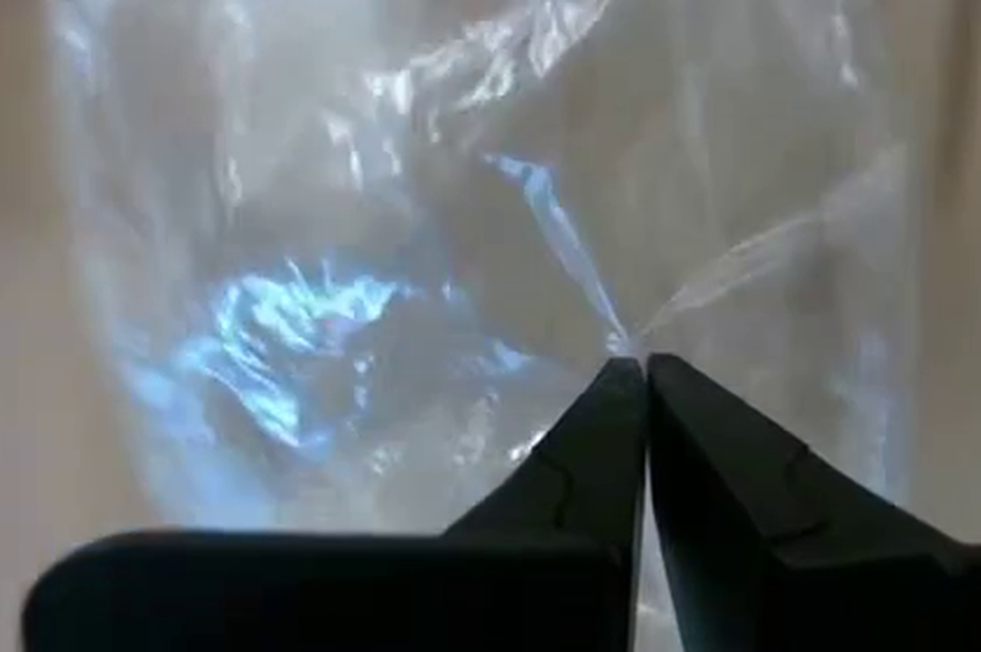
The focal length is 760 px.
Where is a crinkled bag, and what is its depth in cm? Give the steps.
Pixel: (483, 129)
Edge pixels: (77, 211), (901, 136)
Size in pixels = √((901 - 77)² + (211 - 136)²) = 827 px
Physical size ≈ 19.6 cm
Depth = focal length · physical size / size in pixels = 760 · 19.6 / 827 = 18.0 cm
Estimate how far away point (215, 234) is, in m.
0.19
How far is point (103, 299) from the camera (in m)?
0.19
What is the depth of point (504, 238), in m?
0.17
